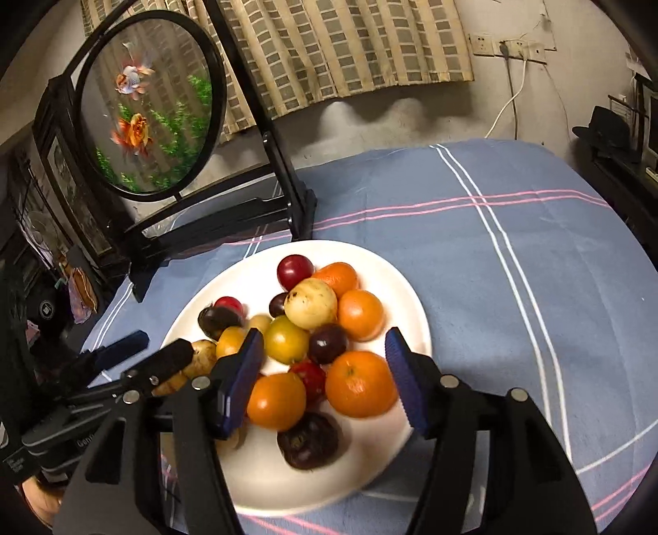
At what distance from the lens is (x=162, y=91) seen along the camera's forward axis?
209mm

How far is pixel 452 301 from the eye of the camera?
0.611 ft

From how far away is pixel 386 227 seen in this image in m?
0.27

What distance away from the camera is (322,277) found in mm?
211

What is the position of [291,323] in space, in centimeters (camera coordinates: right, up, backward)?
(-2.6, -4.1, -18.5)

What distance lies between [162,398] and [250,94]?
0.947 feet

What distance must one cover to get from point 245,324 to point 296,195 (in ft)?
0.55

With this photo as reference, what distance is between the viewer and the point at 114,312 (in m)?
0.36

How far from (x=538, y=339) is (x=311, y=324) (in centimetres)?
17.2

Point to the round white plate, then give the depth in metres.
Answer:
[395, 296], 0.190 metres

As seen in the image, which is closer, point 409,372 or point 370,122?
point 409,372

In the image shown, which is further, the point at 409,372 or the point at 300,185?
the point at 300,185

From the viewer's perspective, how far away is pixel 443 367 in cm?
15.5

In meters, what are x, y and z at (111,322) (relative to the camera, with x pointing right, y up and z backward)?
(-0.406, -0.101, -0.341)

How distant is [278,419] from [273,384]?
0.067 ft

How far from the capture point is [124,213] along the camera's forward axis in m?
0.36

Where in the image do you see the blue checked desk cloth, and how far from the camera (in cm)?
[535, 268], 16.7 cm

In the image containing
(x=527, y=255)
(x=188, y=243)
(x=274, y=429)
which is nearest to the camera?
(x=274, y=429)

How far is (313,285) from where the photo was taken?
178 mm
